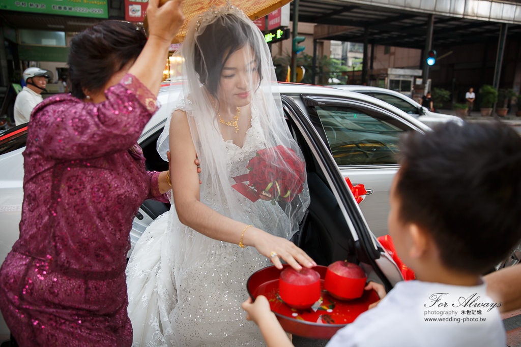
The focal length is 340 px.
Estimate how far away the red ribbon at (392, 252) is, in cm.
131.7
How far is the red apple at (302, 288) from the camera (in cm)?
99.4
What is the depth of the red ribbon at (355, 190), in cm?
162.2
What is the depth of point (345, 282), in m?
1.05
